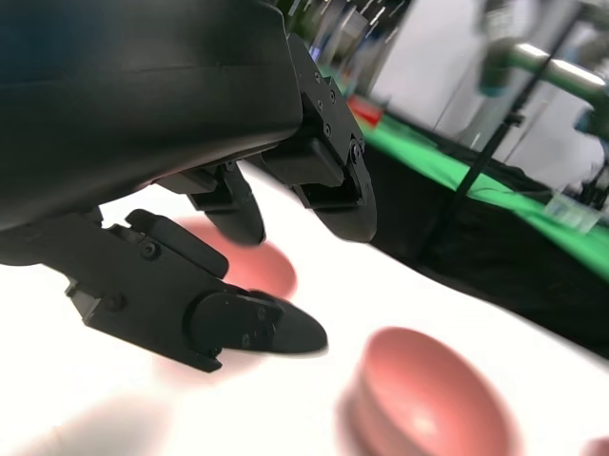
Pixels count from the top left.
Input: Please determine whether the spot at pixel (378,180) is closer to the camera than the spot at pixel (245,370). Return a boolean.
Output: False
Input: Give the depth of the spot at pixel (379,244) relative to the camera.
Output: 36.2 in
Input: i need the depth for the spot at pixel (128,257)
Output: 3.2 in
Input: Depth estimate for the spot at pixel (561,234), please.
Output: 31.6 in
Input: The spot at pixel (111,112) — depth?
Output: 2.2 in
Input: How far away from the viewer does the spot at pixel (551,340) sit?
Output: 20.4 in
